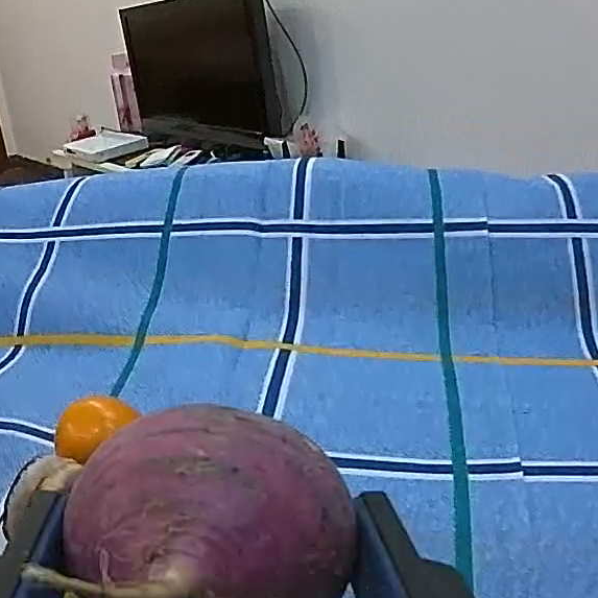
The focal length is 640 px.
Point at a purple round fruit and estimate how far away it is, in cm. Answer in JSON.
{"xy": [207, 524], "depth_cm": 9.1}
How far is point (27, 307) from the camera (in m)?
0.366
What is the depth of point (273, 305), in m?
0.336
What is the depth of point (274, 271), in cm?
34.3
